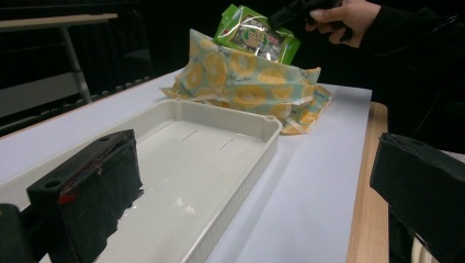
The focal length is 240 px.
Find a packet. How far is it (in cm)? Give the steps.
Location: (245, 34)
Edges: (221, 22), (298, 46)
Span in pixels = √((298 - 221)² + (46 - 22)²) = 81 px
Physical span ≈ 15.1 cm
Depth = focal length × physical span / span in pixels = 240 × 15.1 / 81 = 44.7 cm
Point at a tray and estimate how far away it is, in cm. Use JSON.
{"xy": [207, 145], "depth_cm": 33.9}
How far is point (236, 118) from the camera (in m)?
0.354
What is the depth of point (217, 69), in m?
0.357
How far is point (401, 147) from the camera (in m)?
0.079
